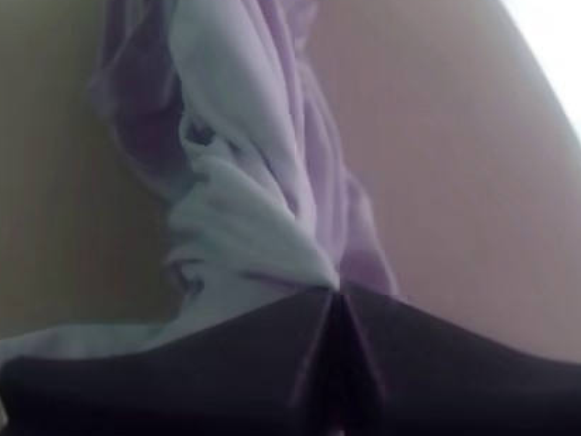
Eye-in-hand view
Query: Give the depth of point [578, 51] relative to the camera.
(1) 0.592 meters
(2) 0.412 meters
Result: 1
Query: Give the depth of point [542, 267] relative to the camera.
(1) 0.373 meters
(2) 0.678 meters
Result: 1
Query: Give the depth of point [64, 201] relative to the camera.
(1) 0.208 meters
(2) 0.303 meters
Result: 2
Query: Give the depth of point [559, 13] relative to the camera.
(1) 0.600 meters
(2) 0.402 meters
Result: 1
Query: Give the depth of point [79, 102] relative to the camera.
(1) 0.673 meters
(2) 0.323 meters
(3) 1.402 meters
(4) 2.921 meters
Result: 2
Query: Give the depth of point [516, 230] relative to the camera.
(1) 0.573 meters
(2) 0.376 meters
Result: 2
